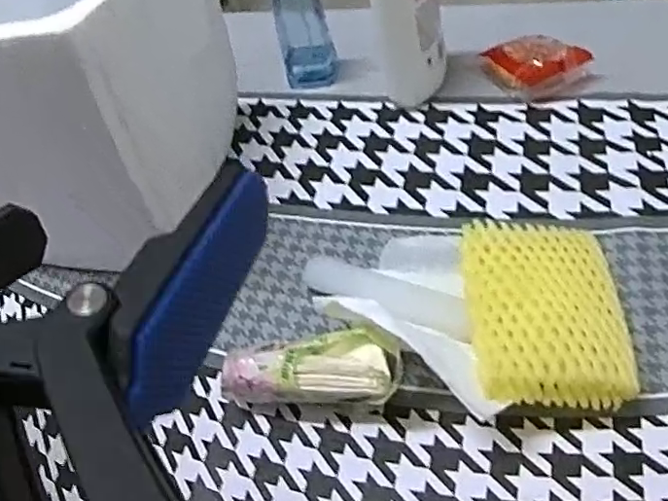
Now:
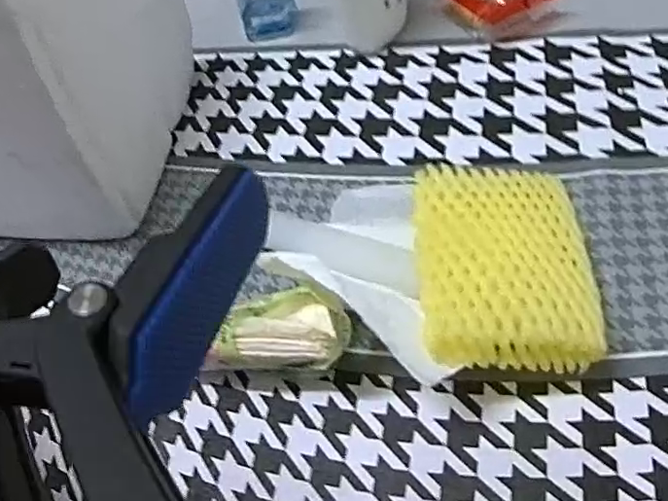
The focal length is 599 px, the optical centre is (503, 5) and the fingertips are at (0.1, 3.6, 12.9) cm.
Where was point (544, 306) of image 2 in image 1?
[585, 351]
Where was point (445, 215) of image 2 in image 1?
[492, 266]
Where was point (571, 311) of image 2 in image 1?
[608, 355]
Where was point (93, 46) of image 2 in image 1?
[153, 92]
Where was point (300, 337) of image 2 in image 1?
[359, 374]
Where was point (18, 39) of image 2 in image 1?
[85, 87]
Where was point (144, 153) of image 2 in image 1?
[194, 195]
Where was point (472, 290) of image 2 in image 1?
[520, 335]
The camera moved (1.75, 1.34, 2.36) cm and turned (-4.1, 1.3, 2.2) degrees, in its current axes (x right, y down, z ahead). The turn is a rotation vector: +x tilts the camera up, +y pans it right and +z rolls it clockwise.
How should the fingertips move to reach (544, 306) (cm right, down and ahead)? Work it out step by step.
Match in image 1: (585, 351)
Lens distortion: too large to triangulate
Depth ≈ 19.1 cm
Right of the camera ≈ 1.5 cm
Down from the camera ≈ 10.6 cm
Offset = (right, down, depth) − fingertips = (1.5, 10.6, 19.1) − (0.1, 3.6, 12.9) = (1.4, 7.0, 6.2) cm
Would closing now pinch that exact spot? no
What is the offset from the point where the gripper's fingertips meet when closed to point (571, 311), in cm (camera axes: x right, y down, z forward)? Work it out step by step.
Match in image 1: (608, 355)
Lens distortion: too large to triangulate
Depth ≈ 19.0 cm
Right of the camera ≈ 2.4 cm
Down from the camera ≈ 10.8 cm
Offset = (right, down, depth) − fingertips = (2.4, 10.8, 19.0) − (0.1, 3.6, 12.9) = (2.3, 7.2, 6.1) cm
Would closing now pinch that exact spot? no
